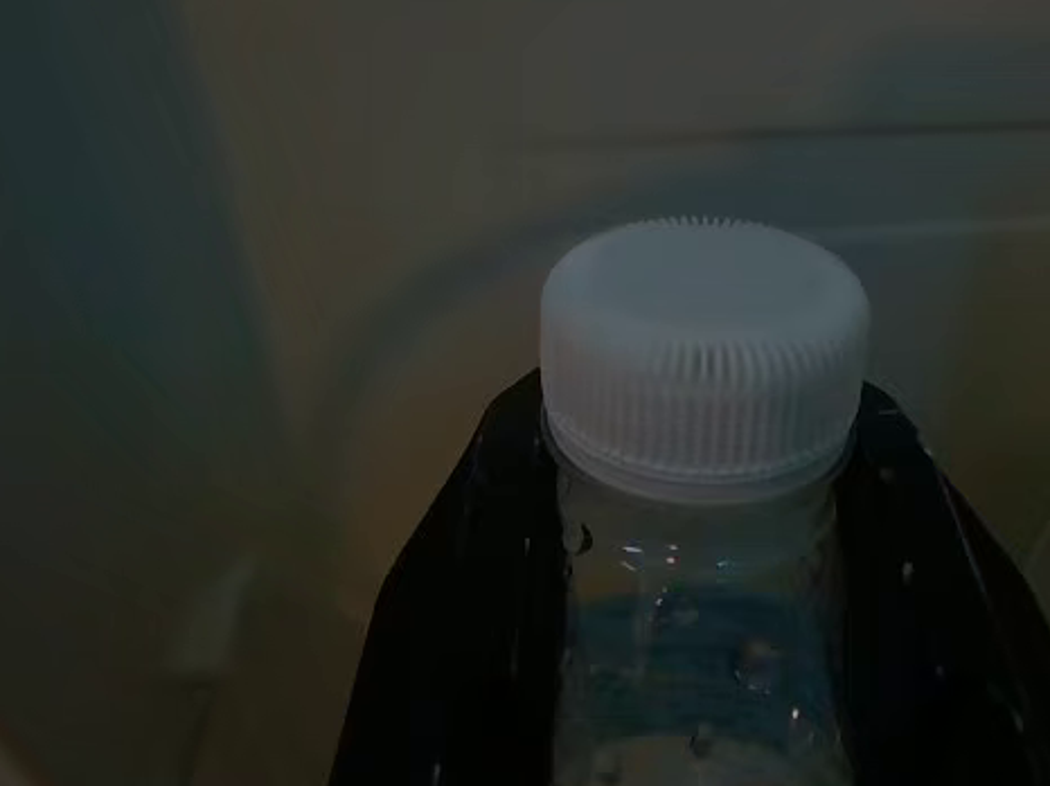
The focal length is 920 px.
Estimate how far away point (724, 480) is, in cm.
6.9
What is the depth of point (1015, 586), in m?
0.07
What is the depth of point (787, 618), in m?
0.07
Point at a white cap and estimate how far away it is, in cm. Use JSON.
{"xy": [704, 343], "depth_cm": 6.7}
